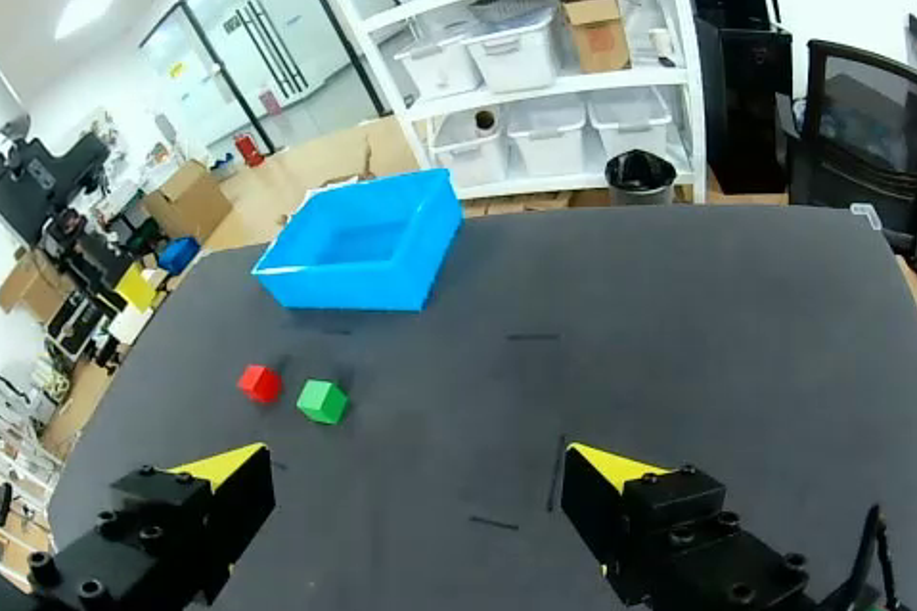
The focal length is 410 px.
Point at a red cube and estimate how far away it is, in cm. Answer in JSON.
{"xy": [259, 384], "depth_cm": 40.1}
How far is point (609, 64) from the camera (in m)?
1.058
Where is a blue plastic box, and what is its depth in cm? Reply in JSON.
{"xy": [366, 244], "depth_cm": 54.4}
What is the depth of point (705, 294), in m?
0.296
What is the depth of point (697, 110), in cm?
102.9
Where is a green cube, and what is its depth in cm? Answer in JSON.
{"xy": [324, 403], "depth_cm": 34.6}
